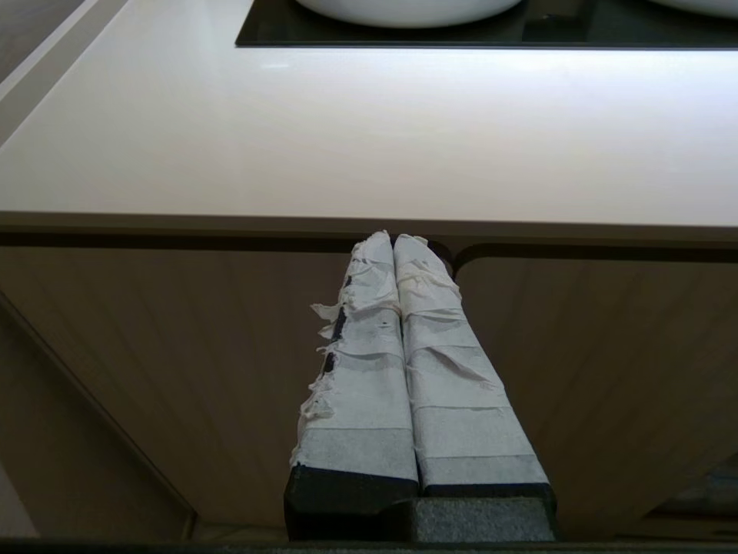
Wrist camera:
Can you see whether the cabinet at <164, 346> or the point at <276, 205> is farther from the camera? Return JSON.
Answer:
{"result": "cabinet at <164, 346>"}
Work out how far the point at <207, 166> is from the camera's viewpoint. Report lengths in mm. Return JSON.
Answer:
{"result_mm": 427}
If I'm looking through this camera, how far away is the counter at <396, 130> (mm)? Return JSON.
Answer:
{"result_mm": 457}
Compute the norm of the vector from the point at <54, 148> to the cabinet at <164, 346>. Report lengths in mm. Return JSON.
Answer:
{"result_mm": 219}
